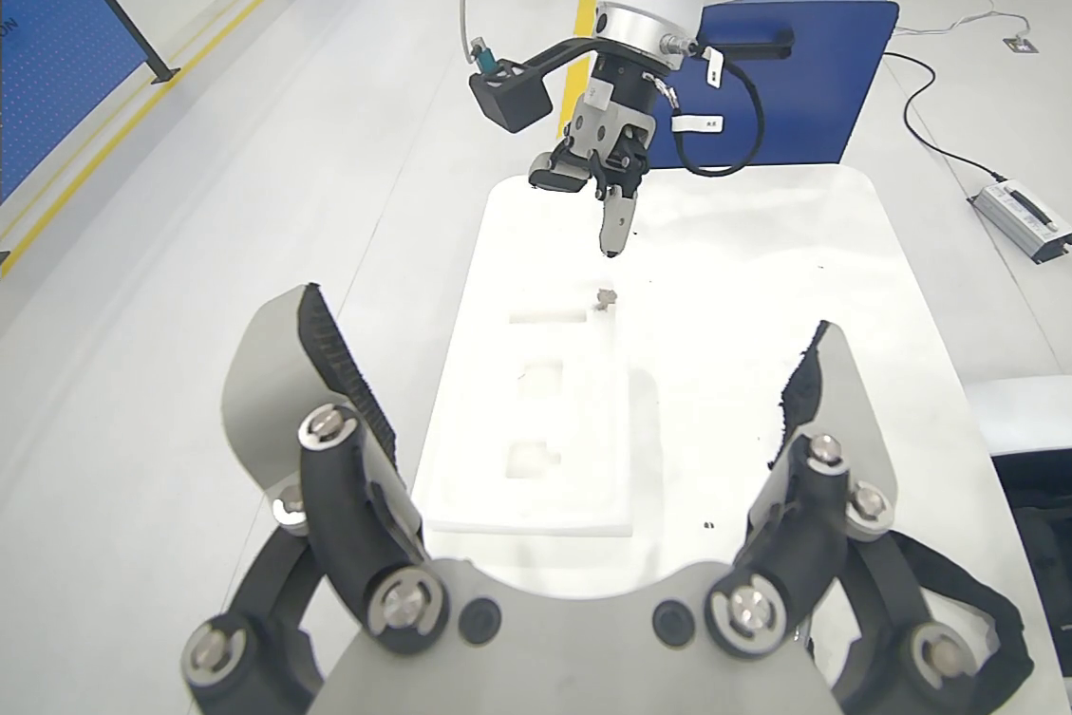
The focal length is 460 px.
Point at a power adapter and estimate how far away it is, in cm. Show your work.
Pixel: (1040, 233)
Edge pixels: (987, 186), (1063, 253)
Apparent size = √((1063 − 987)² + (253 − 186)²) = 101 px
Actual size ≈ 28.4 cm
Distance = focal length × actual size / apparent size = 460 × 28.4 / 101 = 129.3 cm
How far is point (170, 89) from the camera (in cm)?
247.3
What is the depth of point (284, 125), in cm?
206.4
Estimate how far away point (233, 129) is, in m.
2.107
